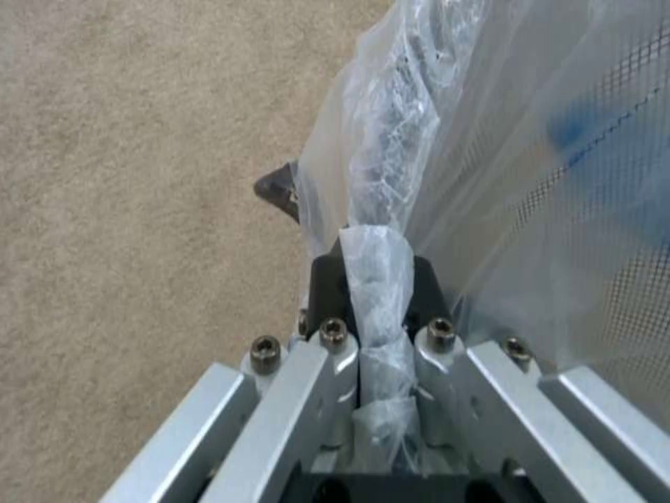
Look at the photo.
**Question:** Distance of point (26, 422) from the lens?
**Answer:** 28.6 centimeters

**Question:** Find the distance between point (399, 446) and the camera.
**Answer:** 9.6 centimeters

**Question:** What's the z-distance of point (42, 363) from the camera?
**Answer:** 30.3 centimeters

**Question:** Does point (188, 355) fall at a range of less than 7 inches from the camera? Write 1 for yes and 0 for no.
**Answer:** 0

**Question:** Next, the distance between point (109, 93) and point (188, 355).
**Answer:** 27.8 centimeters

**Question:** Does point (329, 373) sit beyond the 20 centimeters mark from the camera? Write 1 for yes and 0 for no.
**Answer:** 0

